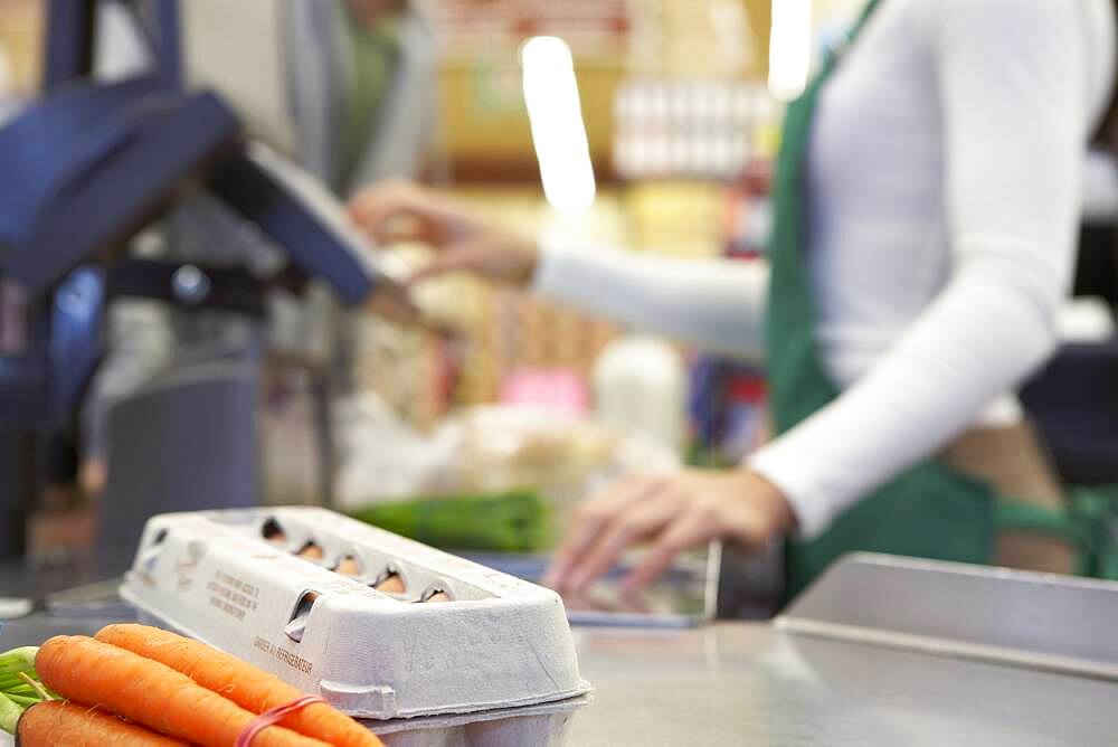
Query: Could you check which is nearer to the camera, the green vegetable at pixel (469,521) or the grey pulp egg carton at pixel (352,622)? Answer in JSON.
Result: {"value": "grey pulp egg carton"}
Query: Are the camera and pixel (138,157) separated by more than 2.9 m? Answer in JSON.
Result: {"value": false}
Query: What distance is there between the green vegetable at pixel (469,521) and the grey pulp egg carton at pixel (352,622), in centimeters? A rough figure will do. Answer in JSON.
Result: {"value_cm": 66}
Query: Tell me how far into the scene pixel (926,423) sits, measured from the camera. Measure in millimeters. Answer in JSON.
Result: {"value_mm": 1437}
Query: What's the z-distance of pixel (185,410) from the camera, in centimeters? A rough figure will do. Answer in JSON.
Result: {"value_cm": 149}
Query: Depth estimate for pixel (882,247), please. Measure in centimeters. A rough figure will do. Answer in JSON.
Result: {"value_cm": 161}
